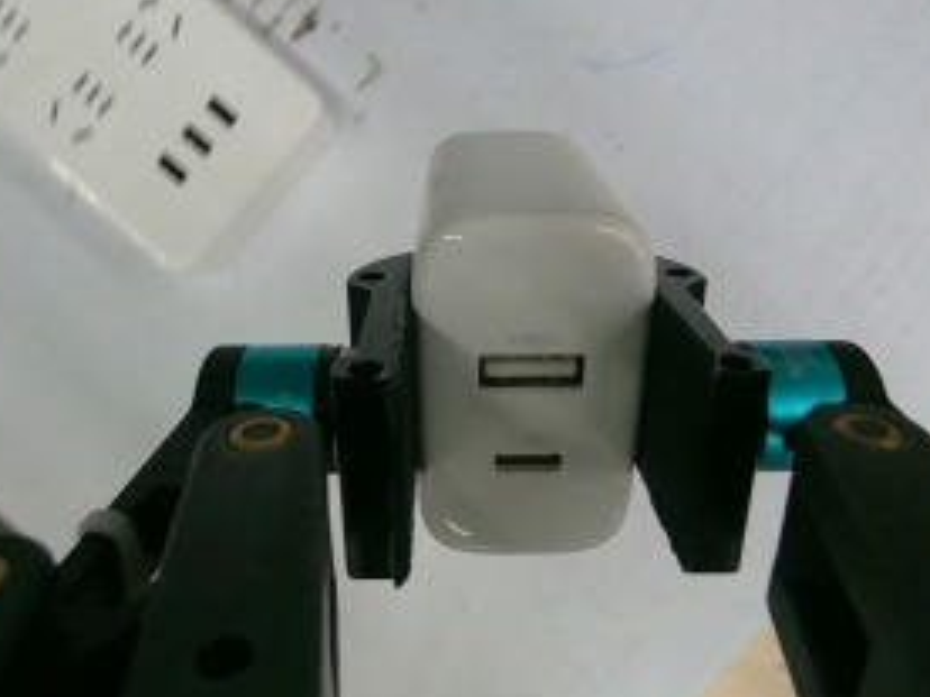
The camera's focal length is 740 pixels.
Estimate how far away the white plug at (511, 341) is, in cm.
10.2
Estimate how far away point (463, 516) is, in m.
0.115
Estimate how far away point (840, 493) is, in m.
0.065
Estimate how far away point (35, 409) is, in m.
0.303
